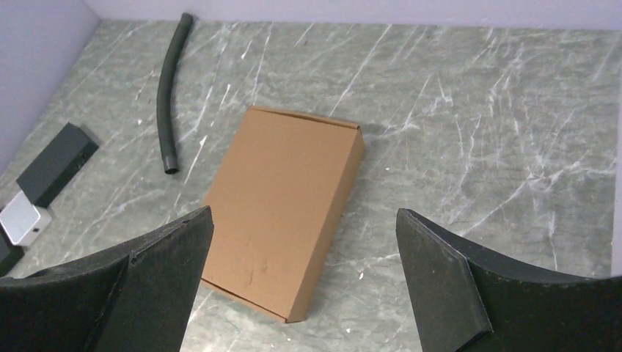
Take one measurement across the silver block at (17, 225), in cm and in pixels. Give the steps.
Physical size ≈ 7.2 cm
Endpoints: (8, 236), (35, 206)
Size in the image = √((35 - 8)² + (236 - 206)²) = 40 px
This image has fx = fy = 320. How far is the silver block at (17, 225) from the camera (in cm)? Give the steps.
Distance = focal length · physical size / size in the image = 320 · 7.2 / 40 = 57.6 cm
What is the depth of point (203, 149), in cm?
57.4
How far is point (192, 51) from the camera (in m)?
0.69
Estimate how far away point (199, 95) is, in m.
0.63
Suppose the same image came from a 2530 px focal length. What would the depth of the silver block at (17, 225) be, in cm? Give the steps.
Distance = focal length · physical size / size in the image = 2530 · 7.2 / 40 = 455.4 cm
